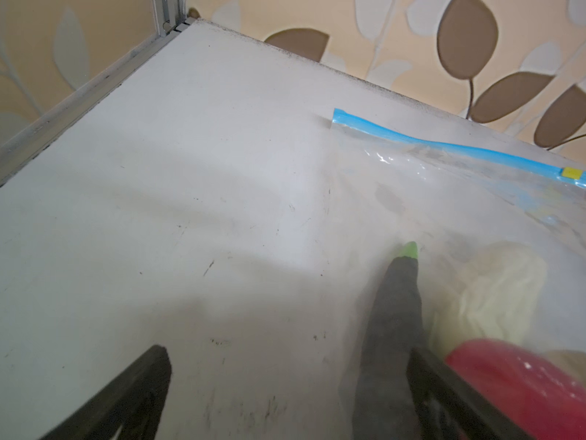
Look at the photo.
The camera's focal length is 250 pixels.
Question: How much distance separates the camera from pixel (x=104, y=273)? A rough figure will do.
Answer: 15 cm

Question: Estimate depth: pixel (x=418, y=197). A rough figure will do.
Answer: 26 cm

Question: Determine the distance from pixel (x=418, y=197) to pixel (x=15, y=308). A rough figure will do.
Answer: 31 cm

Question: Which object has the greater depth, pixel (x=336, y=30) or pixel (x=52, y=147)?
Answer: pixel (x=336, y=30)

Question: I wonder if pixel (x=293, y=290) is further away from the camera than pixel (x=301, y=402). Reply YES or NO.
Answer: YES

